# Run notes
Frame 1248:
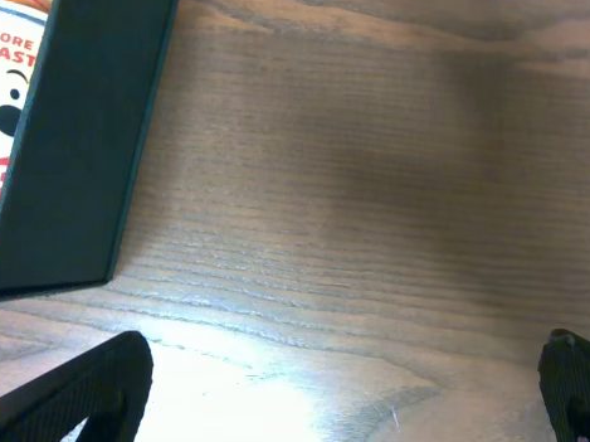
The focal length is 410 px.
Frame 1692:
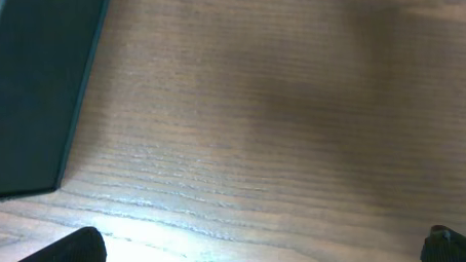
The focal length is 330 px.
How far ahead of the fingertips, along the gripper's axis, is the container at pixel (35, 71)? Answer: 92 mm.
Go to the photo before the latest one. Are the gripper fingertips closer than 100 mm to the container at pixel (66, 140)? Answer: No.
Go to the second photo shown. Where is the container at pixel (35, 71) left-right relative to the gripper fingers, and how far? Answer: 114 mm left.
